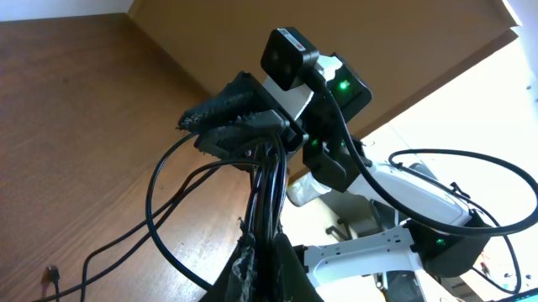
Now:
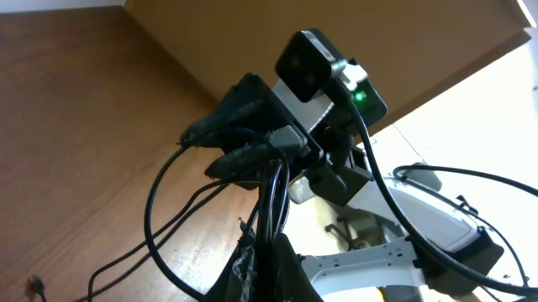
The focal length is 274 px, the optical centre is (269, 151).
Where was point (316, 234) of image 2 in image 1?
[317, 236]
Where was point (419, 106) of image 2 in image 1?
[415, 102]
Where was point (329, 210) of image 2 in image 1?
[329, 213]
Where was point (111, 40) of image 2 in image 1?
[116, 45]
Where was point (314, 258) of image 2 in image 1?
[317, 248]
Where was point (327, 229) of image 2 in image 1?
[328, 231]
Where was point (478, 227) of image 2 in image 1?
[470, 210]
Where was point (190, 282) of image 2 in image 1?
[197, 273]
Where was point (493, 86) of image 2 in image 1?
[487, 85]
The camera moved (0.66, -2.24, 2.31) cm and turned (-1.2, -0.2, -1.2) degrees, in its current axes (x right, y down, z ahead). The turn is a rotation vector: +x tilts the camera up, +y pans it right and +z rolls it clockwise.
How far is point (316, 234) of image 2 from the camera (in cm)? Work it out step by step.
Match in image 1: (317, 236)
Lens distortion: small
Without the rotation = (317, 236) rotated by (1.2, 0.2, 1.2) degrees = (316, 231)
Disparity in y = 231 − 234 = -3 px, too small to triangulate
Estimated depth ≈ 219.2 cm
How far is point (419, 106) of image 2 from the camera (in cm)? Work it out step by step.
Match in image 1: (415, 102)
Lens distortion: small
Without the rotation = (415, 102) rotated by (1.2, 0.2, 1.2) degrees = (418, 99)
Disparity in y = 99 − 106 = -7 px, too small to triangulate
Estimated depth ≈ 80.6 cm
